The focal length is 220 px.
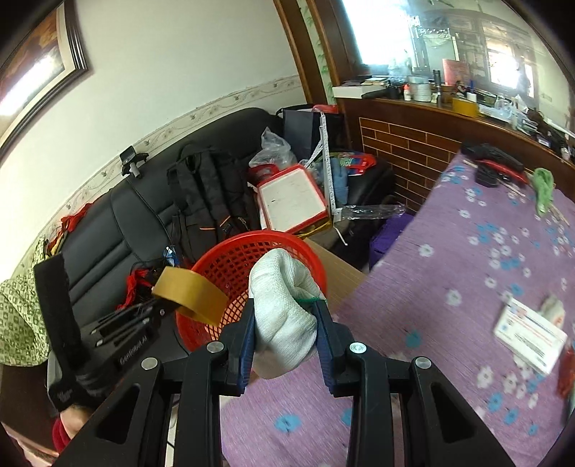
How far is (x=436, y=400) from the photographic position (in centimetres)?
4.7

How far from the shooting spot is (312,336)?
3.87 inches

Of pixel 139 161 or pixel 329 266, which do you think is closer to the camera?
pixel 329 266

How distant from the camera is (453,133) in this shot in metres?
0.541

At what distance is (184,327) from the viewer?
261 millimetres

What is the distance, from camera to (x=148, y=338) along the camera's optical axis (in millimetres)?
143

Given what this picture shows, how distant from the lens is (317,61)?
973mm

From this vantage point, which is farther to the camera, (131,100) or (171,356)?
(131,100)

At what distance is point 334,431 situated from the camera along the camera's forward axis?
0.156 m

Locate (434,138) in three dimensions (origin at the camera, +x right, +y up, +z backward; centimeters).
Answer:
(59.4, 43.1, -63.4)

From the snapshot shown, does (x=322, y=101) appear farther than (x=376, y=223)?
Yes

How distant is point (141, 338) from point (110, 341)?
3.0 cm

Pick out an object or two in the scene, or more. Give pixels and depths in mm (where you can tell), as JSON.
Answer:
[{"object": "balled white cloth", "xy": [284, 309], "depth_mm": 97}, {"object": "white packet", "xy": [528, 334]}]

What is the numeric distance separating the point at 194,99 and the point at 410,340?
4.563 feet

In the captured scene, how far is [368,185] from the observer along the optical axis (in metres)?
0.862

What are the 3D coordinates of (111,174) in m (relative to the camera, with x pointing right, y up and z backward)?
(-0.928, 0.403, -0.879)

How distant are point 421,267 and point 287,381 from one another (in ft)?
0.728

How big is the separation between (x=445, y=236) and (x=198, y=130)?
122.5 centimetres
